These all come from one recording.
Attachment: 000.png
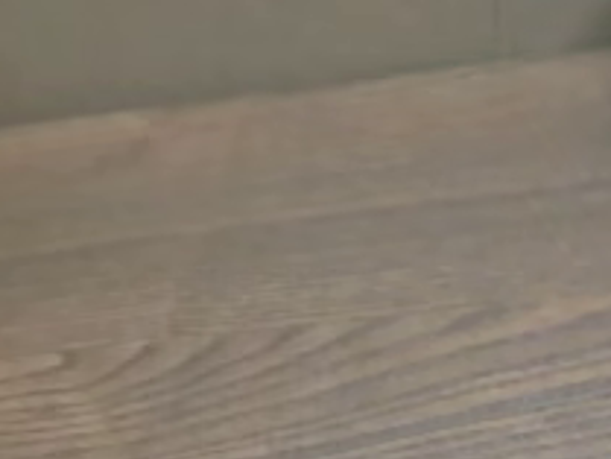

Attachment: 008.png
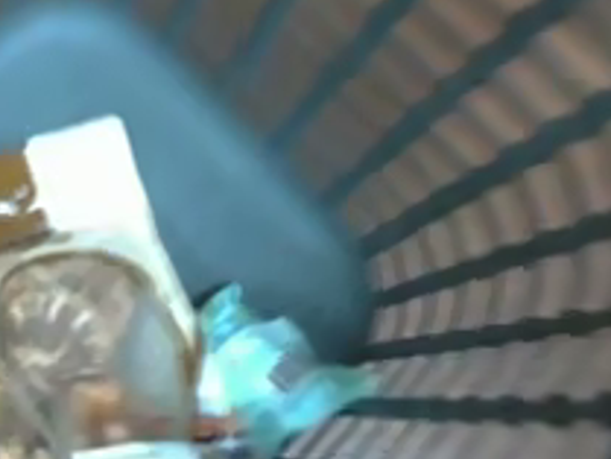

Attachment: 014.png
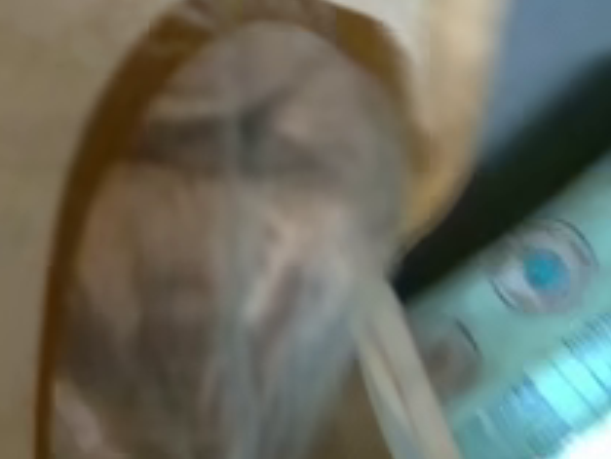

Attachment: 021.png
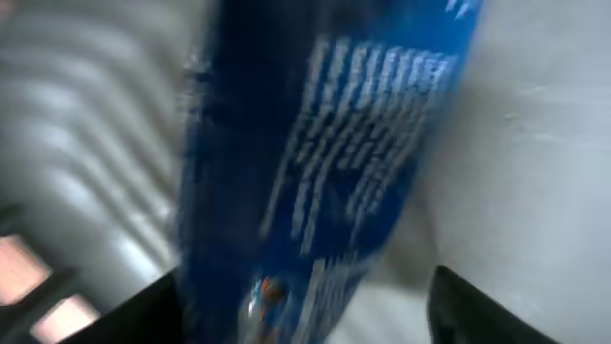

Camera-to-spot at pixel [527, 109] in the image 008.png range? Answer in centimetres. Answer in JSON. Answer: {"answer_cm": 30.5}
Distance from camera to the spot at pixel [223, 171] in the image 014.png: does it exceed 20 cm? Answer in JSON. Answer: {"answer": false}
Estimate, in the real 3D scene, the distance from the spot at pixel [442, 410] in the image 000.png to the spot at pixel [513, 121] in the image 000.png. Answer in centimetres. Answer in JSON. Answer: {"answer_cm": 24.6}
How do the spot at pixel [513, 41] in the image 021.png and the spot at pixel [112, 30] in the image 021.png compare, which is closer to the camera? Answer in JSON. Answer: {"answer": "spot at pixel [513, 41] in the image 021.png"}
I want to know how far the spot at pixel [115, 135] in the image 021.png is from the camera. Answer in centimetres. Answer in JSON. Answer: {"answer_cm": 14.5}
